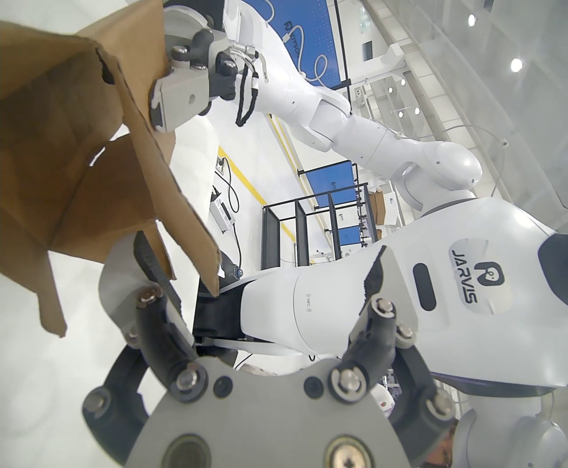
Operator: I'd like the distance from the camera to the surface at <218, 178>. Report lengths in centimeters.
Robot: 166.6 cm
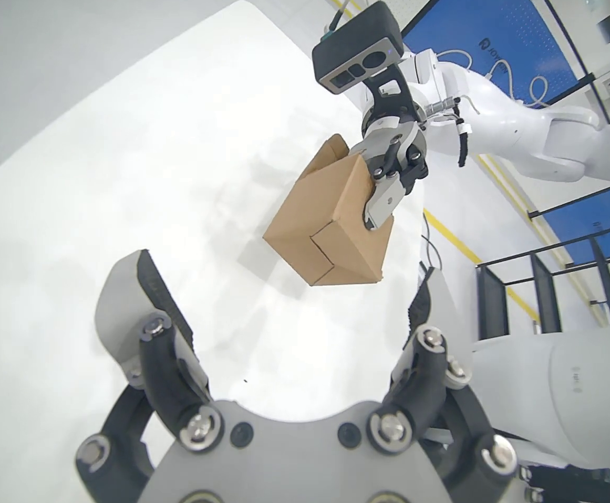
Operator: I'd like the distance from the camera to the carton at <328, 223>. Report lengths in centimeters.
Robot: 17.9 cm
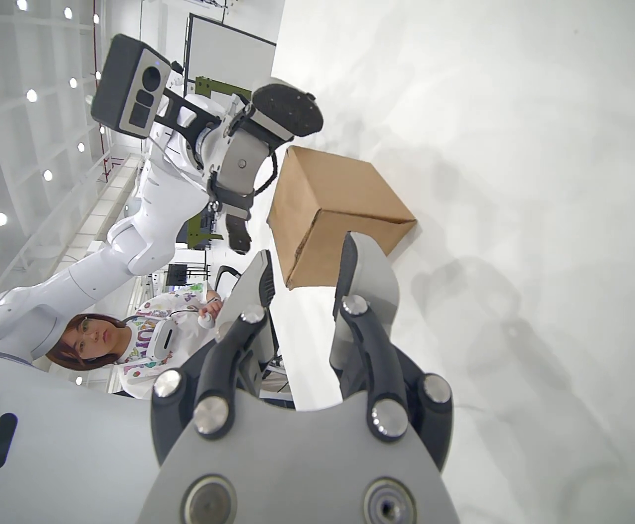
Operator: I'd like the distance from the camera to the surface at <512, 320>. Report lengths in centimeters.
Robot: 11.6 cm
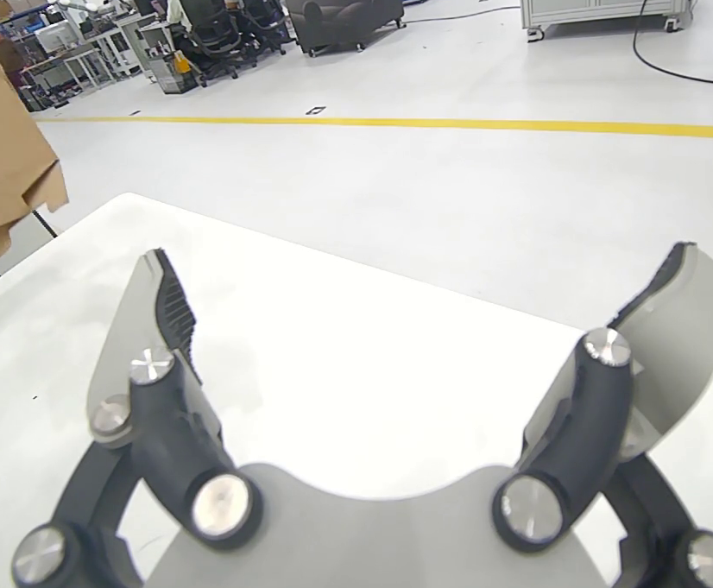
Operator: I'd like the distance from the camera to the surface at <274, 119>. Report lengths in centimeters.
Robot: 264.2 cm
